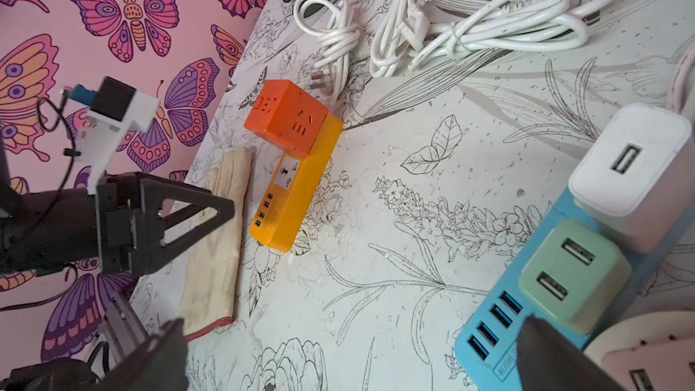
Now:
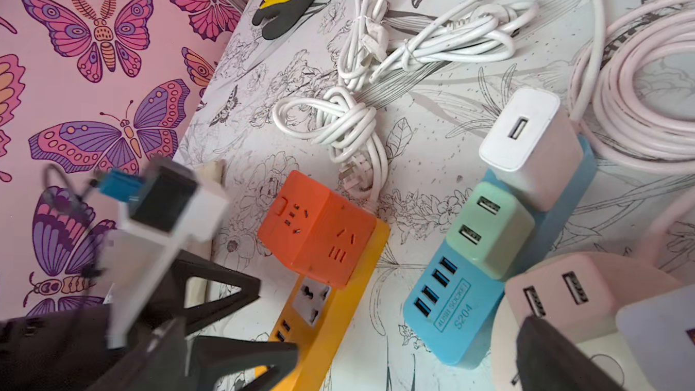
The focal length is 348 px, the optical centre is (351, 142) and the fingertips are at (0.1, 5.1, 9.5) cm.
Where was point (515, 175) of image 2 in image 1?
[621, 219]
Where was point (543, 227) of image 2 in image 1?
[638, 272]
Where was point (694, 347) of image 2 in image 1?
out of view
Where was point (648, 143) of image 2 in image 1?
out of view
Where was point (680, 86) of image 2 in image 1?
out of view
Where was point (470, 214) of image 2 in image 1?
[551, 259]
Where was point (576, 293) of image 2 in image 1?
out of view
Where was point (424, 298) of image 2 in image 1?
[480, 336]
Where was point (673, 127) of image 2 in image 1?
out of view
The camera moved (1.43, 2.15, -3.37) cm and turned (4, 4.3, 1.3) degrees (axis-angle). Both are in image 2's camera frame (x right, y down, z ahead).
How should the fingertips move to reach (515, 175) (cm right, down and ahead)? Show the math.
Match in image 1: (621, 219)
Lens distortion: small
Without the rotation = (621, 219) rotated by (-4, -4.3, -1.3) degrees = (587, 234)
Parallax in x = 587 - 515 = 72 px
Pixels from centre = 587 - 351 = 236 px
Depth = (focal length · move right - pixels from centre · move ahead) / parallax = (348 · 1.43 - 236 · (-3.37)) / 72 = (497.64 - (-795.32)) / 72 = 1292.96 / 72 = 18.0 cm
Right of the camera = (x - centre x) · depth / focal length = (515 - 351) · 18.0 / 348 = 8.5 cm
Down from the camera = (y - centre y) · depth / focal length = (175 - 142) · 18.0 / 348 = 1.7 cm
Offset = (right, down, depth) - fingertips = (8.5, 1.7, 18.0) - (0.1, 5.1, 9.5) = (8.4, -3.4, 8.5) cm
If I closed now, would that point be between the fingertips? no
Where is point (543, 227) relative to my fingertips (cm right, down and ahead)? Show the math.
Match in image 1: (638, 272)
Lens distortion: small
Without the rotation = (638, 272) rotated by (-4, -4.3, -1.3) degrees = (607, 286)
Parallax in x = 607 - 543 = 64 px
Pixels from centre = 607 - 351 = 256 px
Depth = (focal length · move right - pixels from centre · move ahead) / parallax = (348 · 1.43 - 256 · (-3.37)) / 64 = (497.64 - (-862.72)) / 64 = 1360.36 / 64 = 21.3 cm
Right of the camera ≈ 11.8 cm
Down from the camera ≈ 4.8 cm
Offset = (right, down, depth) - fingertips = (11.8, 4.8, 21.3) - (0.1, 5.1, 9.5) = (11.7, -0.3, 11.8) cm
If I closed now, would that point be between the fingertips? no
